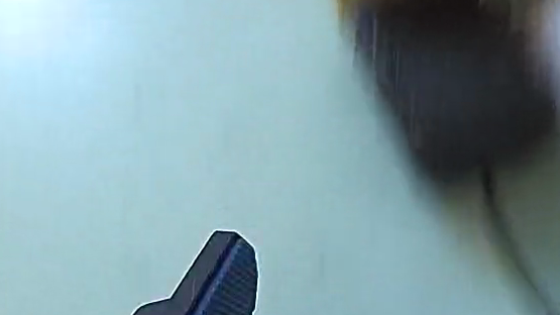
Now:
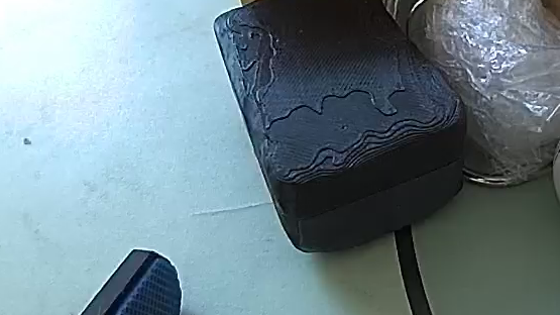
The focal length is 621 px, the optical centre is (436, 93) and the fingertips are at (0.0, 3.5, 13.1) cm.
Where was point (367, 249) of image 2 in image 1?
[465, 197]
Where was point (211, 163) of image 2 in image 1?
[324, 128]
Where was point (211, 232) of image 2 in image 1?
[337, 191]
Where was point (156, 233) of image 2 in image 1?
[282, 190]
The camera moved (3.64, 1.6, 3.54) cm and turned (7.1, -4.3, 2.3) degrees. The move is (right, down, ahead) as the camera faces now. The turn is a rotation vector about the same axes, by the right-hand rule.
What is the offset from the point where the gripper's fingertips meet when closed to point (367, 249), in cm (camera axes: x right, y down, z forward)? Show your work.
Same point in image 1: (465, 197)
Lens distortion: small
With the camera's turn undone = (465, 197) rotated by (-7.1, 4.3, -2.3) degrees = (519, 277)
Parallax in x = 519 - 367 = 152 px
Pixels from centre = 519 - 436 = 83 px
Depth = (focal length * move right - pixels from centre * move ahead) / parallax = (621 * 3.64 - 83 * 3.54) / 152 = (2260.44 - 293.82) / 152 = 1966.62 / 152 = 12.9 cm
Right of the camera = (x - centre x) * depth / focal length = (367 - 436) * 12.9 / 621 = -1.4 cm
Down from the camera = (y - centre y) * depth / focal length = (249 - 93) * 12.9 / 621 = 3.2 cm
Offset = (right, down, depth) - fingertips = (-1.4, 3.2, 12.9) - (0.0, 3.5, 13.1) = (-1.4, -0.3, -0.2) cm
Is that point where the fingertips would close? yes
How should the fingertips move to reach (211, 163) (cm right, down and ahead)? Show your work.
Same point in image 1: (324, 128)
Lens distortion: significant, but it mostly cancels in the depth
With the camera's turn undone = (324, 128) rotated by (-7.1, 4.3, -2.3) degrees = (373, 209)
Parallax in x = 373 - 211 = 162 px
Pixels from centre = 373 - 436 = -63 px
Depth = (focal length * move right - pixels from centre * move ahead) / parallax = (621 * 3.64 - (-63) * 3.54) / 162 = (2260.44 - (-223.02)) / 162 = 2483.46 / 162 = 15.3 cm
Right of the camera: about -5.9 cm
Down from the camera: about 1.8 cm
Offset = (right, down, depth) - fingertips = (-5.9, 1.8, 15.3) - (0.0, 3.5, 13.1) = (-5.9, -1.7, 2.2) cm
Is that point where the fingertips would close? no
